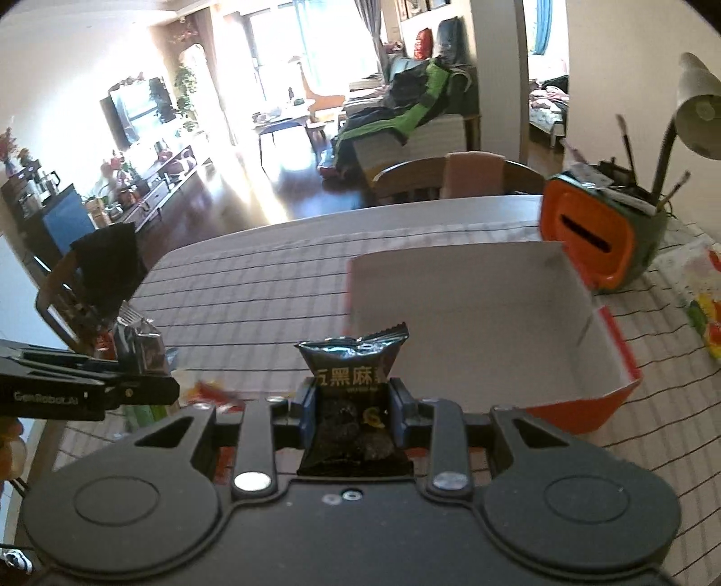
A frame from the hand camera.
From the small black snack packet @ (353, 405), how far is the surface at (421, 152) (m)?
About 1.99 m.
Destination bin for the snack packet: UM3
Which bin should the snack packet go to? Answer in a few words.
Bin UM3
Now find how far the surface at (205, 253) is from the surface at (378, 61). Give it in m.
About 4.35 m.
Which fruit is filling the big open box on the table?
None; the open box is empty.
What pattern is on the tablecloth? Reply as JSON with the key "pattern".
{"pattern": "checked"}
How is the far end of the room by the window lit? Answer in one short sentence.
Bright light from the window leaves that area overexposed.
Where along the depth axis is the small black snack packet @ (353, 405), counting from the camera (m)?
About 0.12 m.
